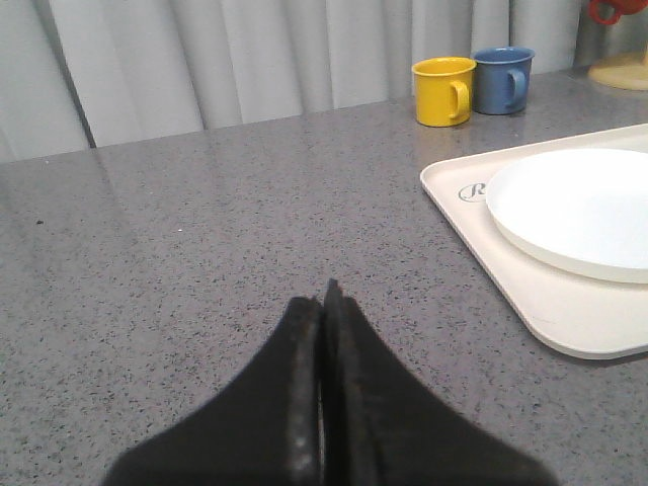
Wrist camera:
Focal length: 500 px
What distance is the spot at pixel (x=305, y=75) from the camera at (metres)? about 0.720 metres
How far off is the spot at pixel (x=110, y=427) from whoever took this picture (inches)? about 11.4 inches
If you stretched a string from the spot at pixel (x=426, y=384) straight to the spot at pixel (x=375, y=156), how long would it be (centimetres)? about 33.2 centimetres
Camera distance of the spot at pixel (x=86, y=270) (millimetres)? about 435 millimetres
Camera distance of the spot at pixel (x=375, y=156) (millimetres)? about 573 millimetres
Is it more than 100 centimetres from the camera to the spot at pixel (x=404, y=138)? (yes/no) no
